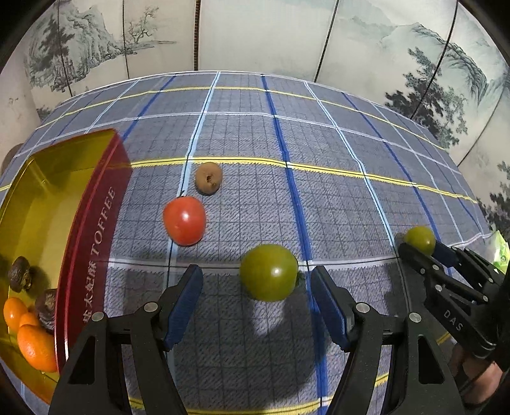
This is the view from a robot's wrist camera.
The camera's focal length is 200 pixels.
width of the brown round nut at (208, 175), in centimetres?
About 2.3 centimetres across.
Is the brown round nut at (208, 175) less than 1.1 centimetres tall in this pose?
No
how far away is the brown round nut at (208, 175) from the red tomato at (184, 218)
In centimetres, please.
The distance is about 4.7 centimetres.
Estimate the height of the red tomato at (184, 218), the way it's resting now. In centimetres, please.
I'd say 2.8 centimetres.
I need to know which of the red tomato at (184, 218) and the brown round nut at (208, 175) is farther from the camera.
The brown round nut, it's more distant.
